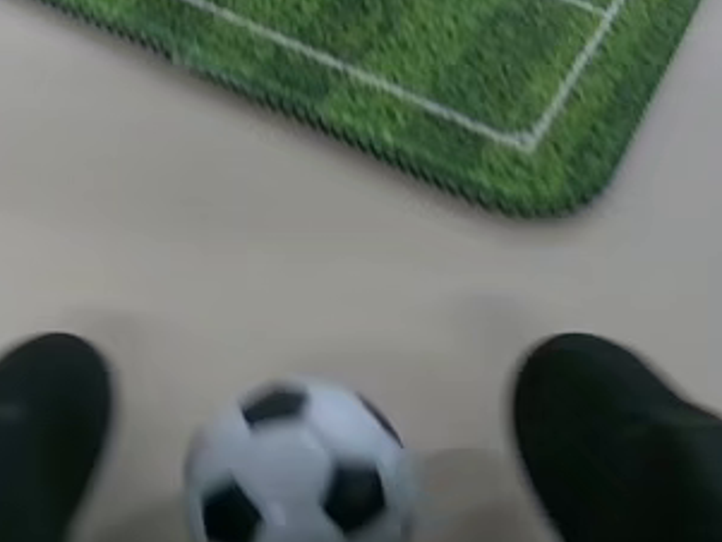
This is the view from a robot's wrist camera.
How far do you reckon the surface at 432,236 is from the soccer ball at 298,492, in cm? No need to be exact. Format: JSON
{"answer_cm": 5}

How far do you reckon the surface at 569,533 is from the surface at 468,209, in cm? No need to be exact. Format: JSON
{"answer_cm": 6}

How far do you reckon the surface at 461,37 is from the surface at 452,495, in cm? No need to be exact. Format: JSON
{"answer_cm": 9}

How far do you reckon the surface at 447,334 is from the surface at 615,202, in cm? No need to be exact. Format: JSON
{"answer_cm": 4}

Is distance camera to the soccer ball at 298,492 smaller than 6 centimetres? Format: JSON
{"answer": false}

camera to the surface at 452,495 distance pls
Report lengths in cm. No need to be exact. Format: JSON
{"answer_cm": 10}

